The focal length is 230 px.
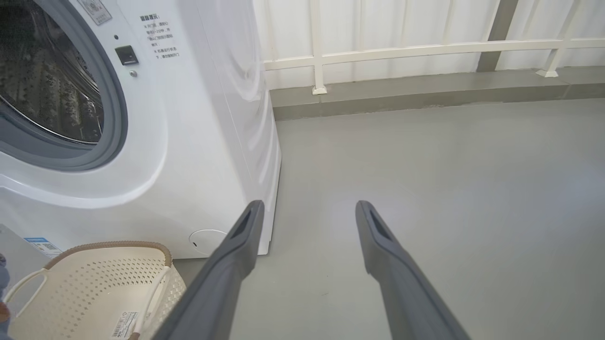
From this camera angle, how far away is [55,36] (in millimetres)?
478

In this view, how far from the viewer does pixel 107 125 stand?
345 millimetres

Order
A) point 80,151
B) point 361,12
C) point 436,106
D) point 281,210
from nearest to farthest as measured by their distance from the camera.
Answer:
1. point 80,151
2. point 281,210
3. point 361,12
4. point 436,106

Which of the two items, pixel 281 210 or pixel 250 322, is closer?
pixel 250 322

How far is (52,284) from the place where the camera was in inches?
17.11

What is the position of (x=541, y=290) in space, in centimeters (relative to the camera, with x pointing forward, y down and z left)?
(41.7, 23.6, -46.1)

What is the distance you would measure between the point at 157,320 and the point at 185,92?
13.80 inches

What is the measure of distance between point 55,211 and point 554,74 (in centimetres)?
184.7

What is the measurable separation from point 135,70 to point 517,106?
1.33 m

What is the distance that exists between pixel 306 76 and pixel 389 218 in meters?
0.83

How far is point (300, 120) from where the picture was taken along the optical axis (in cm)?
108.3

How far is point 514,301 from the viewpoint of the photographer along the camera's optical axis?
0.41m

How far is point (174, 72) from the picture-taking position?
28.3cm

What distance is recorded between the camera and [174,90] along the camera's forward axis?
29.7 centimetres

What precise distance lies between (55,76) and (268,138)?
51.7 cm

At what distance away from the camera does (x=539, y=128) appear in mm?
827

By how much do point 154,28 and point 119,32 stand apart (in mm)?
59

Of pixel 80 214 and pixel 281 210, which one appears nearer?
pixel 80 214

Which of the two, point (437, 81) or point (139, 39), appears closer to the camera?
point (139, 39)

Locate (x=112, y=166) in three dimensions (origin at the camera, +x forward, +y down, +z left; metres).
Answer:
(0.400, -0.003, 0.335)

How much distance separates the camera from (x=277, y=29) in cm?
98.0

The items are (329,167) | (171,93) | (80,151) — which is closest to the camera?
(171,93)

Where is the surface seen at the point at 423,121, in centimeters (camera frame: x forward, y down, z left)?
(94.9, -19.3, -49.9)
